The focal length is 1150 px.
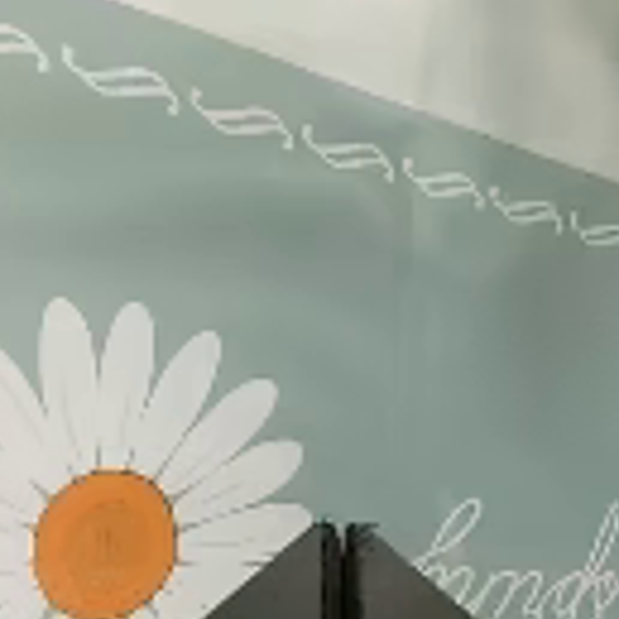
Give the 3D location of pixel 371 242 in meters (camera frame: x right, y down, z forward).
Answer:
(0.018, -0.019, 0.329)

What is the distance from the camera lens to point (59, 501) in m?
0.277

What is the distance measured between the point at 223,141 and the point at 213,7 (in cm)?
3.4

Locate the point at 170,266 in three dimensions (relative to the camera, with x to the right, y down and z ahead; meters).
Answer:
(-0.035, -0.011, 0.294)

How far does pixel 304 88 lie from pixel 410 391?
9.1cm

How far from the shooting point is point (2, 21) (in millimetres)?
272

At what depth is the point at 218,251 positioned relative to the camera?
302 millimetres

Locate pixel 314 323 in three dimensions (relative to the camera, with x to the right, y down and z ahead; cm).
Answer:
(0.1, 0.4, 31.8)

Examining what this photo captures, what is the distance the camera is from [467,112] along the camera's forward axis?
0.349 meters

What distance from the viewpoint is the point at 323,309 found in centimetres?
31.9

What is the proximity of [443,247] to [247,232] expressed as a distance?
2.64 inches

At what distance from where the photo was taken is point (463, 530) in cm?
34.6

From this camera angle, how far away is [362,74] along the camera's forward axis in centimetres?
32.7

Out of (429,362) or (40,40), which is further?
(429,362)

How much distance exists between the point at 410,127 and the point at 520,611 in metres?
0.155

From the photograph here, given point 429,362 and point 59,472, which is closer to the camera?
point 59,472

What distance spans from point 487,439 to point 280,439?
0.075 metres

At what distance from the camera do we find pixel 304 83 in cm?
31.7

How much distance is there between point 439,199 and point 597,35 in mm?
87

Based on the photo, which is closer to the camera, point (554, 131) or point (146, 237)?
point (146, 237)

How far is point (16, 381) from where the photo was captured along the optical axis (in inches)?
10.70
